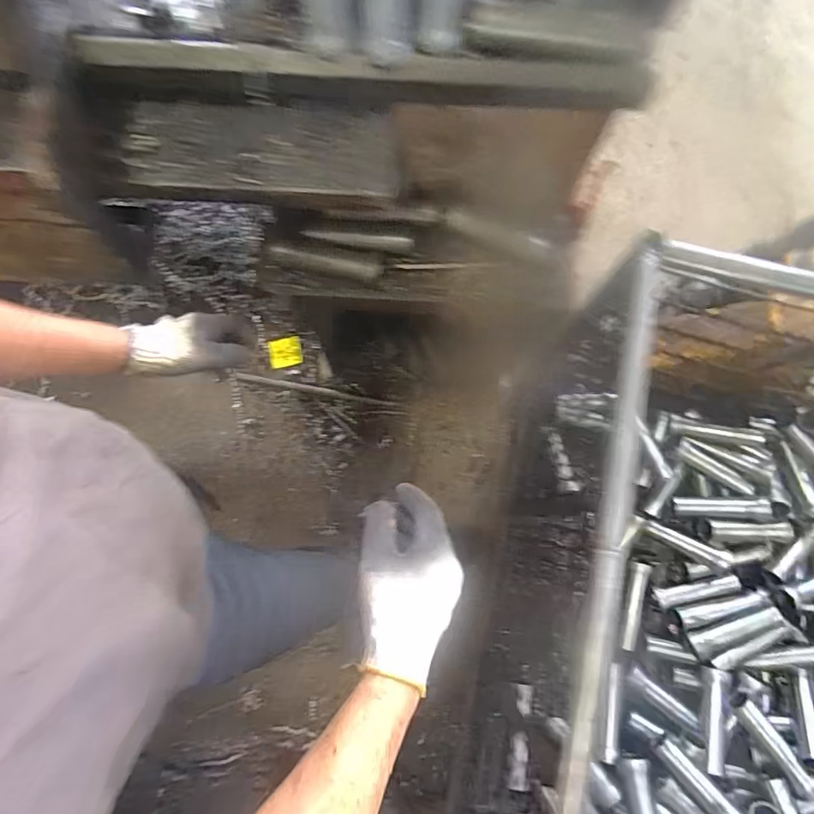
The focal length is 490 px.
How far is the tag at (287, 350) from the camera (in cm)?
137.7
